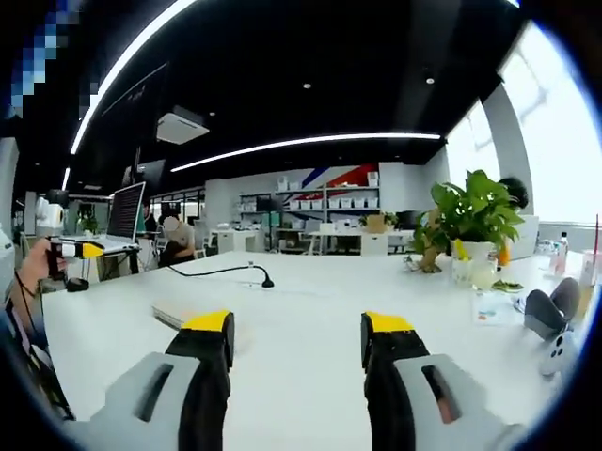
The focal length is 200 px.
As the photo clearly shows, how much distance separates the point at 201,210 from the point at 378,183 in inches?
202.80

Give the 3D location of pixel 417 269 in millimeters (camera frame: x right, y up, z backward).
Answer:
(469, -174, -669)

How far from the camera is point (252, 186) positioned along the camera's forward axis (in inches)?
220.38

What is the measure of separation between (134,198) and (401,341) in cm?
88.2

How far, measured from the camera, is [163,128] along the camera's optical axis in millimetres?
2378

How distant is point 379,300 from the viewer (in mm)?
439

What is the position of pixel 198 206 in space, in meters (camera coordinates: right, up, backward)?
(-3.072, 0.580, -5.539)

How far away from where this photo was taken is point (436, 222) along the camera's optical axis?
23.03 inches

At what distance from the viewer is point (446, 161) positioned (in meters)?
3.170

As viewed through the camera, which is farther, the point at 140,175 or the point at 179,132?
the point at 179,132

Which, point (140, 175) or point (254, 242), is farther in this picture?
point (254, 242)

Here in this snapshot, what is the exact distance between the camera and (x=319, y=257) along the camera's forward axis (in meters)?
1.022

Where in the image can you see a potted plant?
(474,221)

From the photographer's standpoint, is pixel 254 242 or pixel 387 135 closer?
pixel 387 135

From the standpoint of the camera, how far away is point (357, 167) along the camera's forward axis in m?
4.994

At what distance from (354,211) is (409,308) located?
185.49 inches

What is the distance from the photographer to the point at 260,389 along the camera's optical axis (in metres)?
0.173

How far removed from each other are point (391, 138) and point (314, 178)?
2.313 metres

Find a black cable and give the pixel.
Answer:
(221,271)
